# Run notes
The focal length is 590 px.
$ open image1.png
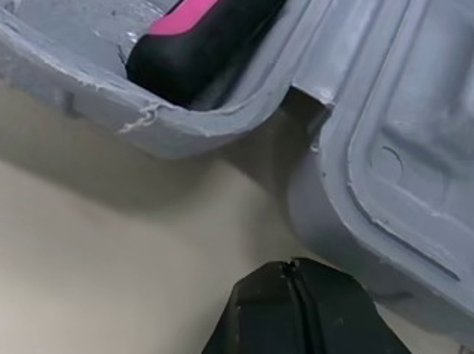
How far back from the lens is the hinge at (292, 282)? I'd estimate 3.3 in.
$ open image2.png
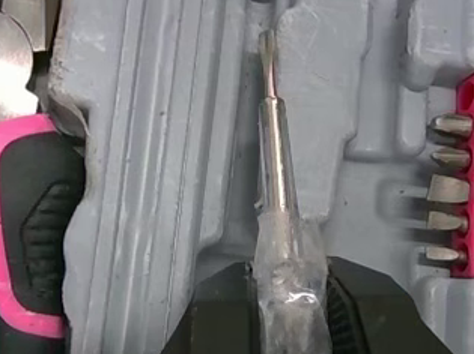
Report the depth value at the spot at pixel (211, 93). Close to 5.0 in.
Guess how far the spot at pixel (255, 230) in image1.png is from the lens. Depth: 4.0 in.
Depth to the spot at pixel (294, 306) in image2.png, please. The camera is 3.4 in from the spot at pixel (294, 306) in image2.png.
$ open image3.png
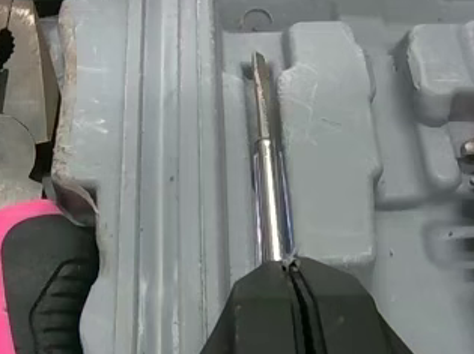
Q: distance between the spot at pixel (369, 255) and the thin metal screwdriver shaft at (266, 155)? ~1.1 in
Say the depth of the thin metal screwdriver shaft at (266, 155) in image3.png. Around 4.6 in.
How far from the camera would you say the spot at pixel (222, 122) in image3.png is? The camera is 4.9 in from the spot at pixel (222, 122) in image3.png.
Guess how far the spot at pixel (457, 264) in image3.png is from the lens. Roughly 4.6 in from the viewpoint.
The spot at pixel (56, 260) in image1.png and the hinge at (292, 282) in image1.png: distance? It's about 1.4 in.
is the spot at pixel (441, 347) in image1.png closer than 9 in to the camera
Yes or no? Yes.
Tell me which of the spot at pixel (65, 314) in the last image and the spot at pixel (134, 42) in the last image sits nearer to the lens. The nearer one is the spot at pixel (65, 314) in the last image.
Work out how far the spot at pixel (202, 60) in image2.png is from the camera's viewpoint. The camera is 5.0 in from the spot at pixel (202, 60) in image2.png.
